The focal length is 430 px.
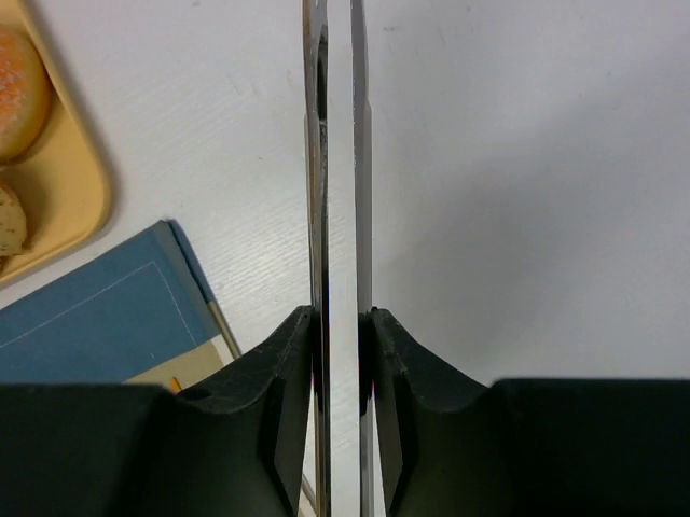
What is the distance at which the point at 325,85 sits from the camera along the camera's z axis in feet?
0.828

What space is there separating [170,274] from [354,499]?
0.185 meters

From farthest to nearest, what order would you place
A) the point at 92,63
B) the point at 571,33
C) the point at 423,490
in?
1. the point at 92,63
2. the point at 571,33
3. the point at 423,490

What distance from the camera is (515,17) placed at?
24.1 cm

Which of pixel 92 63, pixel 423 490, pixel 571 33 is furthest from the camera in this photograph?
pixel 92 63

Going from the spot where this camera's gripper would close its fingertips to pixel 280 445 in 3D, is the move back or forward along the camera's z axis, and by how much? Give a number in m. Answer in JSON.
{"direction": "back", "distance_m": 0.069}

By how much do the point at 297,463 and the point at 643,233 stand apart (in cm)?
23.9

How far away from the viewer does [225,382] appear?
8.1cm

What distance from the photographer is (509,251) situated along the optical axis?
0.250 metres

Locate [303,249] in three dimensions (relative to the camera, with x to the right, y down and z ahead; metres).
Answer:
(-0.023, -0.005, 0.263)

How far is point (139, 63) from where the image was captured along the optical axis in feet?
0.869

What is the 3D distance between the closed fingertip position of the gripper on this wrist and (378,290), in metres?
0.113

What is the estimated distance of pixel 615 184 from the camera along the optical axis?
0.241m

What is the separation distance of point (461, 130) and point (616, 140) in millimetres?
87

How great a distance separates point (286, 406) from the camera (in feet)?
0.287

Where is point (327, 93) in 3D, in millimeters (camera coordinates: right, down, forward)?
(-8, -98, 253)

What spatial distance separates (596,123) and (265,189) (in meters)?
0.197

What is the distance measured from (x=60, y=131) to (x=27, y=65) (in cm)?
4.0

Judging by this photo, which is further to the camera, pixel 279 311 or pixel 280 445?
pixel 279 311

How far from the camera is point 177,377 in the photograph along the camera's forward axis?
0.275 m

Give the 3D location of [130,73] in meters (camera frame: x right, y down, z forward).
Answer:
(-0.133, -0.116, 0.266)

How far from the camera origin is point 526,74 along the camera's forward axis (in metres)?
0.242

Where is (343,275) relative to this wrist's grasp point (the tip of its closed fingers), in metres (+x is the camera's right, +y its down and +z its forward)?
(0.001, -0.010, 0.111)

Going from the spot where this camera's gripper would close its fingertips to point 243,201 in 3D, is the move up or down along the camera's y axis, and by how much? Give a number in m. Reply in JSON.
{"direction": "up", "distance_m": 0.055}

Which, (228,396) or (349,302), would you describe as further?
(349,302)

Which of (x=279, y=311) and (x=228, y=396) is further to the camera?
(x=279, y=311)

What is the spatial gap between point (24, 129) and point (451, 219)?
262 mm
